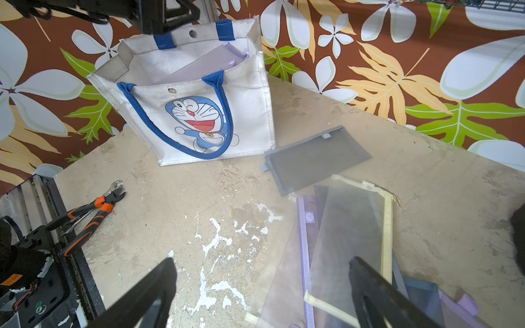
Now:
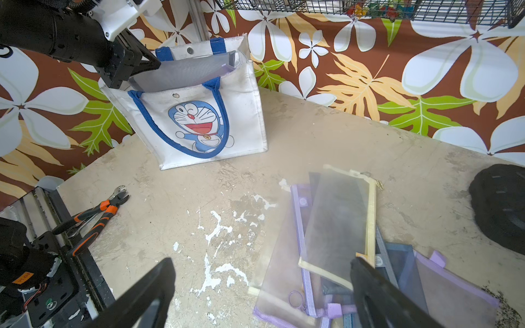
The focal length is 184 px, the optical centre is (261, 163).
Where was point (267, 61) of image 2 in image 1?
[280, 47]
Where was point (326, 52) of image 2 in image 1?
[351, 40]
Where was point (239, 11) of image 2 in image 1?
out of view
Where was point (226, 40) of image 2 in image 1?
[235, 23]
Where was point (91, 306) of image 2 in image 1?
[80, 313]
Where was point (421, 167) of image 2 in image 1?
[452, 186]
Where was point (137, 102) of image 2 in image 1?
[128, 96]
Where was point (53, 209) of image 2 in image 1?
[50, 199]
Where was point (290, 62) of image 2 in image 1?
[307, 50]
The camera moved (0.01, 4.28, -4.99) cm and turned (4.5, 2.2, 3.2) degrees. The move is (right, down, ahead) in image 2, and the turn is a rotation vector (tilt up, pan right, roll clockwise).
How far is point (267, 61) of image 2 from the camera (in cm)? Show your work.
In image 1: (280, 47)
Lens distortion: small, but non-square pixels can throw off triangulation
Depth ~ 68.2 cm
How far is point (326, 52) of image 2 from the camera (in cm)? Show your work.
In image 1: (351, 40)
Lens distortion: small, but non-square pixels can throw off triangulation
Depth ~ 53.6 cm
